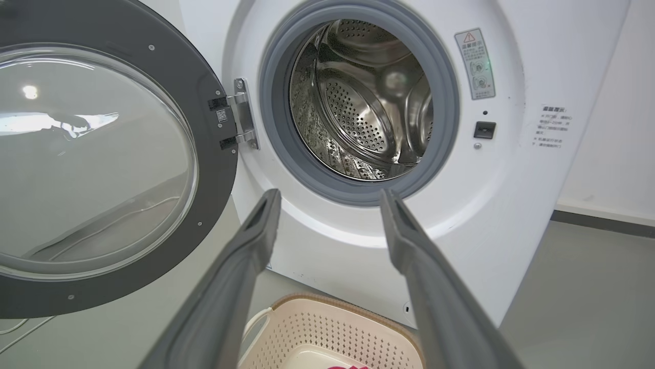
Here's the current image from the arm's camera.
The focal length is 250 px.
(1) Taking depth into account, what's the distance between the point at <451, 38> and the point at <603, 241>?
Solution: 92.3 centimetres.
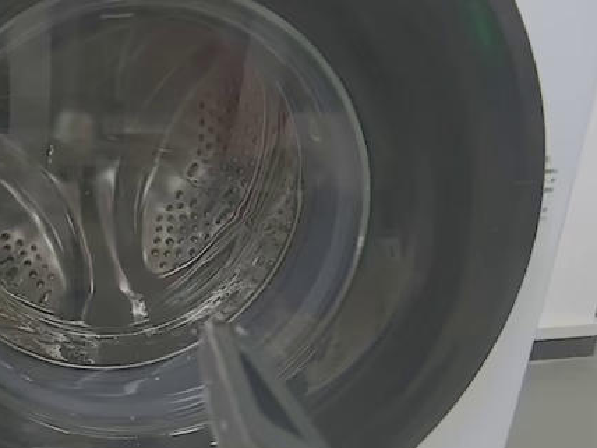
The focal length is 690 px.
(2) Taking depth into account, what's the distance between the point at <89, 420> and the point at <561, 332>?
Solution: 112.0 centimetres.
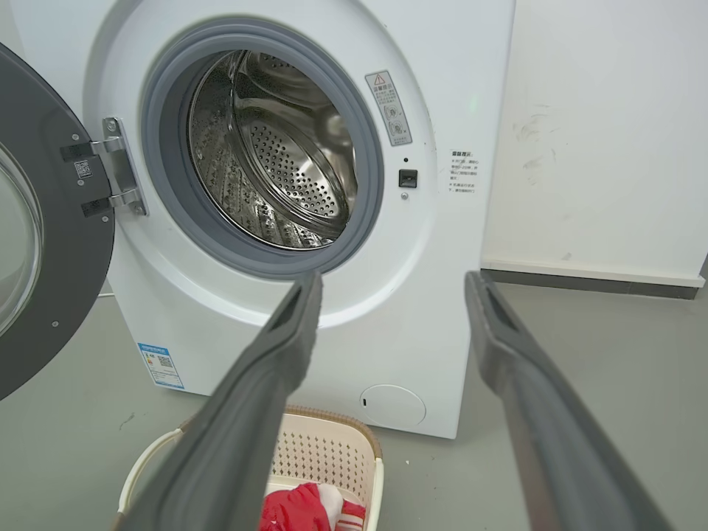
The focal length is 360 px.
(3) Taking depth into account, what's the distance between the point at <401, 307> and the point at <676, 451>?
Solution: 58.5 centimetres.
